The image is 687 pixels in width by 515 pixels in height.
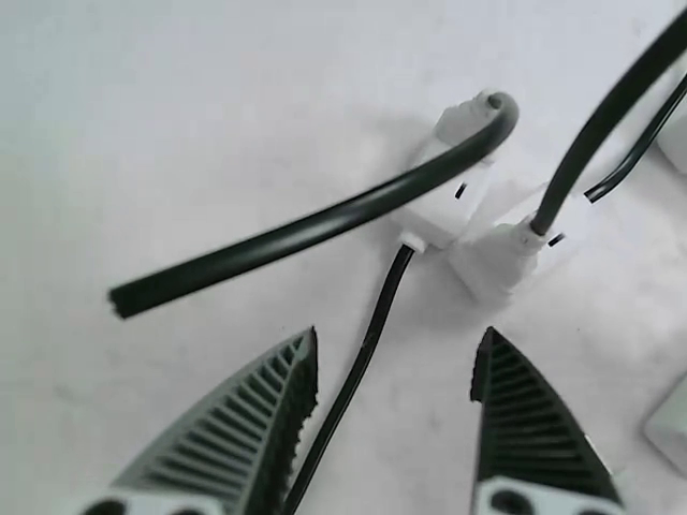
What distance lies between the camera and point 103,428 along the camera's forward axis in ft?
0.60

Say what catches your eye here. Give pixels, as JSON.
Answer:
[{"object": "cable", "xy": [378, 315]}]

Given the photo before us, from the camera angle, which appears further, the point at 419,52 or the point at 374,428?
the point at 419,52

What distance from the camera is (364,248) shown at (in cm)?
20.4

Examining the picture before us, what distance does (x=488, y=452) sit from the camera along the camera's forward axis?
0.289 ft

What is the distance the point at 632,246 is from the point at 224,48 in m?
0.20

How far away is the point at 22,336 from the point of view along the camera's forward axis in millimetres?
191

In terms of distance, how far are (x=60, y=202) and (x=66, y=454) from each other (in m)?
0.10

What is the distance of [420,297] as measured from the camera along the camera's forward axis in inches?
7.84

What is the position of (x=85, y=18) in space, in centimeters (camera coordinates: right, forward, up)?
(-12.3, 23.2, 11.4)

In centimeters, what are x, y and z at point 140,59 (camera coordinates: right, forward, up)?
(-9.4, 22.6, 9.2)

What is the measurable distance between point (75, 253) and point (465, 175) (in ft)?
0.53

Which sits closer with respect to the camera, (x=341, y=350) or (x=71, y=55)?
(x=341, y=350)

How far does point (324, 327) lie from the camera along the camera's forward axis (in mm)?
195

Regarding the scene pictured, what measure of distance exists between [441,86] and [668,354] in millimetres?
149

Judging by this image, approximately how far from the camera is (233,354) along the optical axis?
0.19 metres

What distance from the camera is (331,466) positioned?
0.595ft

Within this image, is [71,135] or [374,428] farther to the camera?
[71,135]
